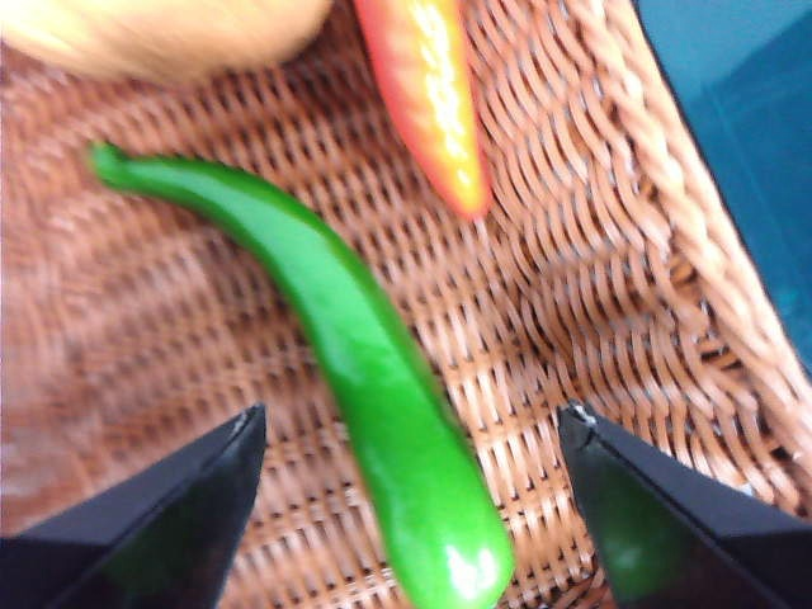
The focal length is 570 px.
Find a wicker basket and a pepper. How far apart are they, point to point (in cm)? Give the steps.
Wicker basket: at (604, 288), depth ~ 14.7 cm
Pepper: at (415, 37), depth ~ 15.1 cm
Gap in the image plane ~ 8.1 cm
Depth gap = 15.1 - 14.7 = 0.4 cm
Straight-line distance = sqrt(gap in the image plane**2 + depth gap**2) = sqrt(8.1**2 + 0.4**2) = 8.1 cm
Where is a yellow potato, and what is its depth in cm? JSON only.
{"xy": [161, 41], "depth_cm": 14.4}
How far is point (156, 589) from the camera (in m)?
0.084
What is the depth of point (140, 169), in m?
0.164
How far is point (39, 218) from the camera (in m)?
0.171
